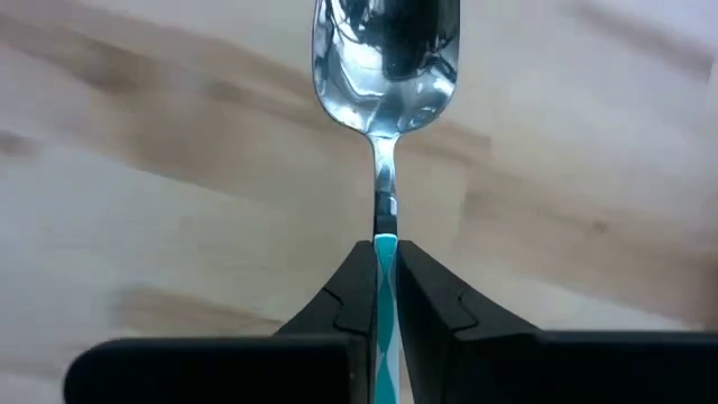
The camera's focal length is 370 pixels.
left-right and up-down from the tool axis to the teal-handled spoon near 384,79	0.3 centimetres left / 5.2 centimetres up.
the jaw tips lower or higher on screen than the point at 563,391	Higher.
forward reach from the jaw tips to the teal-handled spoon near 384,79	1.2 centimetres.
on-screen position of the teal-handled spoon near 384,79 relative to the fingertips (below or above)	Above.
